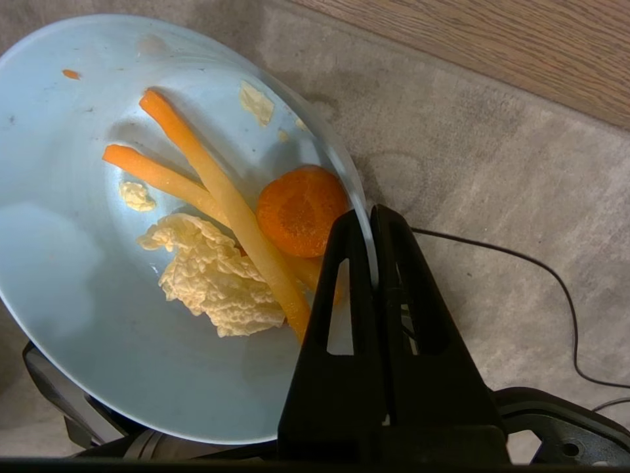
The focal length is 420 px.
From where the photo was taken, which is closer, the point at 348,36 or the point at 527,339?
the point at 348,36

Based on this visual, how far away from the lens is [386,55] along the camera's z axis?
53.4 cm

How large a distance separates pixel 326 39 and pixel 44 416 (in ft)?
3.580

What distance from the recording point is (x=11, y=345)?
88.5 cm

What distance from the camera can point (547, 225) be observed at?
0.697m

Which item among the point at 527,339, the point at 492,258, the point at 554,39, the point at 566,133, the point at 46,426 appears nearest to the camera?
the point at 554,39

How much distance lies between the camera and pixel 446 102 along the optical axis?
1.871 feet

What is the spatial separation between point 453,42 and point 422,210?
255 millimetres

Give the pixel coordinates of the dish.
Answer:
[44, 217]

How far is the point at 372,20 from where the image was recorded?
0.511m

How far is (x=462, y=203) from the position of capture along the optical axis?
0.672 m

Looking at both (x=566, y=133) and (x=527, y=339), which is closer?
(x=566, y=133)

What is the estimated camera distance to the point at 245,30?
0.516 metres

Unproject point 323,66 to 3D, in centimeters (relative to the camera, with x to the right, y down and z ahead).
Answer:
(1.1, -21.9, 54.1)

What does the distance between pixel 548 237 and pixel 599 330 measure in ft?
1.070

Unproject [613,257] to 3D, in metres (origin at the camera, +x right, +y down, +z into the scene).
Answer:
(0.547, 0.038, 0.741)

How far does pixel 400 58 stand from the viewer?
536mm

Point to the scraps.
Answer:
[228,223]

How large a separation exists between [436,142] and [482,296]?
353 millimetres
